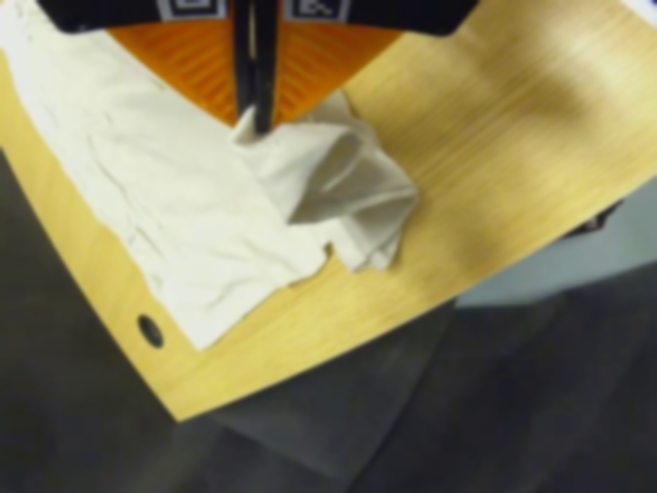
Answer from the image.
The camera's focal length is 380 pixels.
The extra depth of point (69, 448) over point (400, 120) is 15.5 cm.
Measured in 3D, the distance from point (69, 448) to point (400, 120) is 61.2 cm.
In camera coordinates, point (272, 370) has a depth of 38.3 cm.
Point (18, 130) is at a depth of 52.8 cm.
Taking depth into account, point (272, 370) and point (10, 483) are 42.2 cm apart.
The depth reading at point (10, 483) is 26.7 cm.
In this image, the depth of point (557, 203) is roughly 19.2 cm.
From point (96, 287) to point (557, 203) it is 64.2 cm.
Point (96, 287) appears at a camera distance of 54.6 cm.
